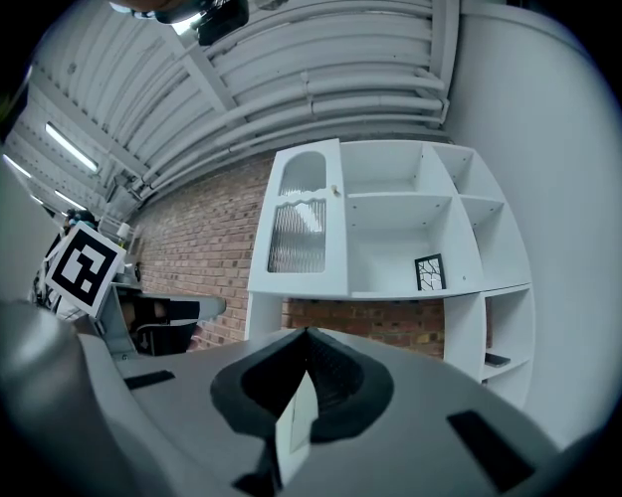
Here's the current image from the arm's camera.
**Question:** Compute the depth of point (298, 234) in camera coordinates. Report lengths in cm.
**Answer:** 45.7 cm

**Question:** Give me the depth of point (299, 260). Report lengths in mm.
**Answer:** 425 mm

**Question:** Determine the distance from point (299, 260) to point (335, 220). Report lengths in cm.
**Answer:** 15.9 cm

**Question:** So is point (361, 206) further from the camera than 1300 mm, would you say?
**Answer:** no

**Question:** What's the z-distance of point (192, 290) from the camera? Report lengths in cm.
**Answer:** 85.4 cm

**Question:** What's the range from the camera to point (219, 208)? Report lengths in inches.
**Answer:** 42.3 in

